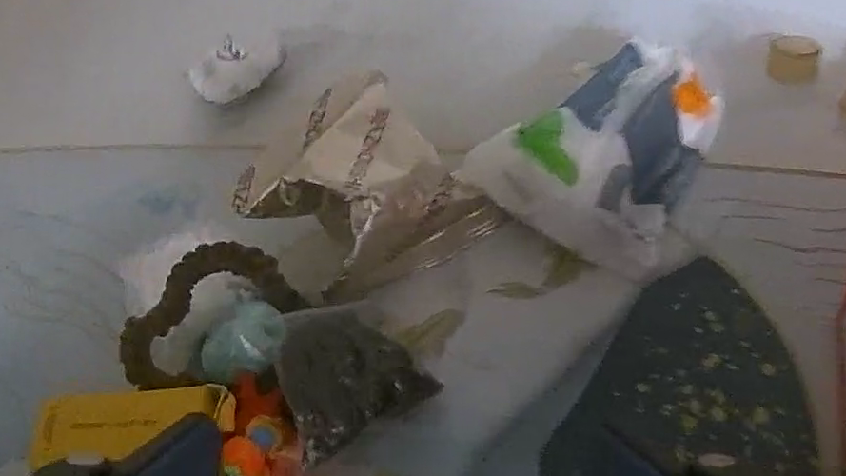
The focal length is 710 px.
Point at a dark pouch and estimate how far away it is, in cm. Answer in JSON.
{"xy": [345, 373], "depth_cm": 23.1}
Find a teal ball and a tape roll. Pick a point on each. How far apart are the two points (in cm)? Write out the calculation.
Teal ball: pixel (245, 340), depth ≈ 24.7 cm
Tape roll: pixel (793, 56), depth ≈ 32.2 cm
Gap in the image plane ≈ 29.3 cm
Depth gap = 32.2 - 24.7 = 7.5 cm
Distance = √(gap in the image plane² + depth gap²) = √(29.3² + 7.5²) = 30.2 cm
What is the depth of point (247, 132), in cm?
36.3
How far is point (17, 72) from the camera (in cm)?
46.0
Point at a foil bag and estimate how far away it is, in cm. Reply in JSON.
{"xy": [355, 173], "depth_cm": 26.6}
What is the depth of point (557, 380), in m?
0.251
